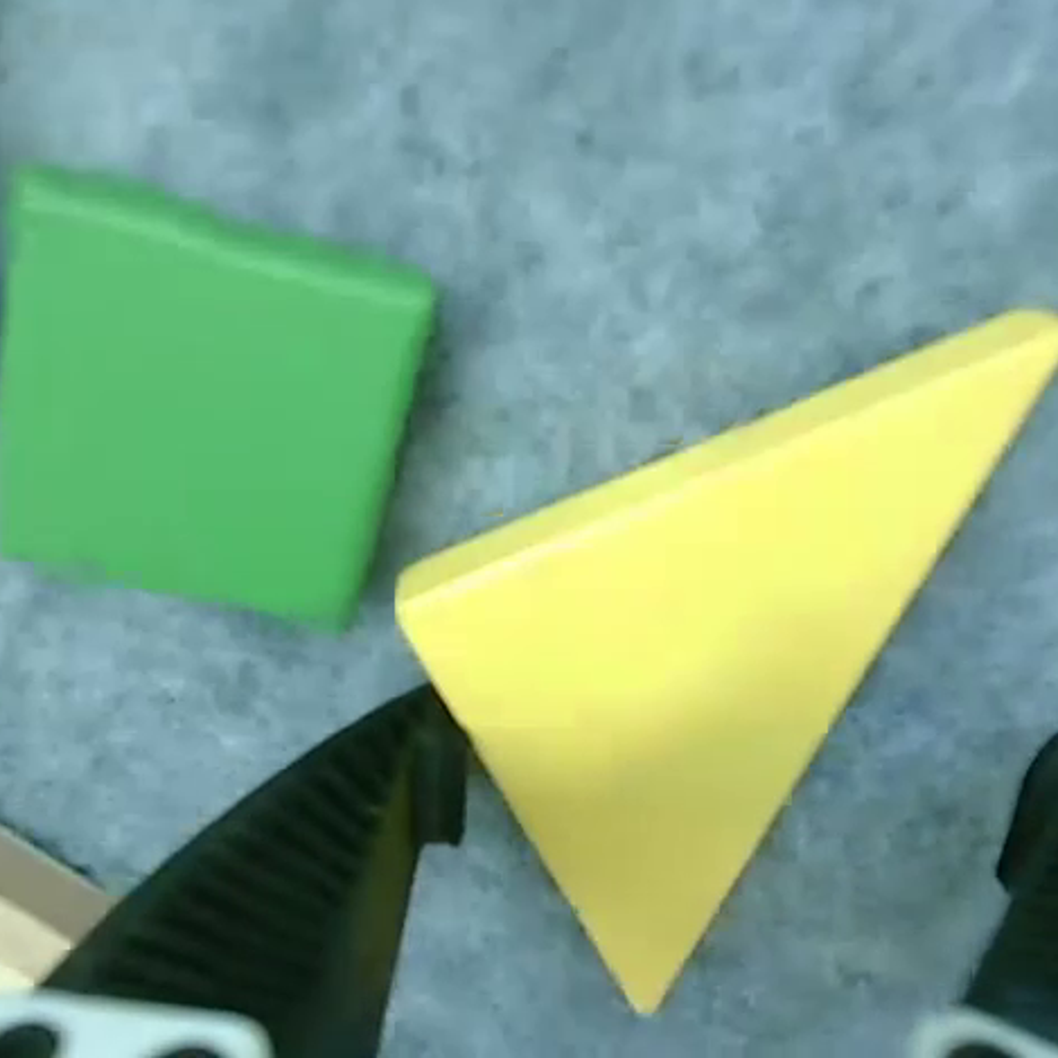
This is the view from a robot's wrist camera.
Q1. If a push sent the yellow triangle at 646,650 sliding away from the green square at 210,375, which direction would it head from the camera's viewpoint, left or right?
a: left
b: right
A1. b

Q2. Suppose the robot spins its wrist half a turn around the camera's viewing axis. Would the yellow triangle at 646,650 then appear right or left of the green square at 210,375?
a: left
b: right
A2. a

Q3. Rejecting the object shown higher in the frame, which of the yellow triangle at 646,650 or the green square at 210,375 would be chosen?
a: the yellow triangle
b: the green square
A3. a

